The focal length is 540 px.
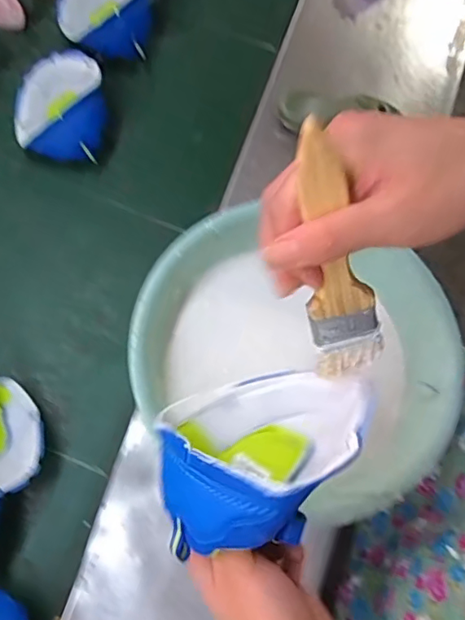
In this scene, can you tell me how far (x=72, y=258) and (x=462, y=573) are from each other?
537mm

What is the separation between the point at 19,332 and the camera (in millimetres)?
632

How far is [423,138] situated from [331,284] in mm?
81

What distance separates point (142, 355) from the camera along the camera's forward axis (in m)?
0.511

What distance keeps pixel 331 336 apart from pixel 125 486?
1.170 feet

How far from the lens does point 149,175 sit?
28.11 inches

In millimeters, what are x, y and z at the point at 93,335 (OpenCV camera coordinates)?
(-168, 31, 638)

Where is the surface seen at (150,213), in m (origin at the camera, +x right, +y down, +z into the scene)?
(-0.107, -0.124, 0.697)

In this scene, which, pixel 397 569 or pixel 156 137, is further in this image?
pixel 156 137

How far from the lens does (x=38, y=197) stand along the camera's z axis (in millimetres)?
690

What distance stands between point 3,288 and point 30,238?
0.075 meters

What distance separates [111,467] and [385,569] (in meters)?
0.332

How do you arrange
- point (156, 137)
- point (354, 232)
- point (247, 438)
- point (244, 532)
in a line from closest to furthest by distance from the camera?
1. point (354, 232)
2. point (244, 532)
3. point (247, 438)
4. point (156, 137)

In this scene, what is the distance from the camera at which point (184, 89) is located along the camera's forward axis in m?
0.758

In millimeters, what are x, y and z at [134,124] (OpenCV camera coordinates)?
(-133, -248, 729)

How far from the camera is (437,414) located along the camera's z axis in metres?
0.531

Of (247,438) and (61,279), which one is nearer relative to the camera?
(247,438)

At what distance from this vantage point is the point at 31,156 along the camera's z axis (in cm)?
69.6

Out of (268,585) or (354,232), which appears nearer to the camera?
(354,232)

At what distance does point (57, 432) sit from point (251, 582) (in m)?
0.382

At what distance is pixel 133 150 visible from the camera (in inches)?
28.32

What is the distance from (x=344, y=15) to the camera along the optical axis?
80.5 centimetres

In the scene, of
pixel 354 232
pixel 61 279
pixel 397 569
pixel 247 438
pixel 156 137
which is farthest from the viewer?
pixel 156 137
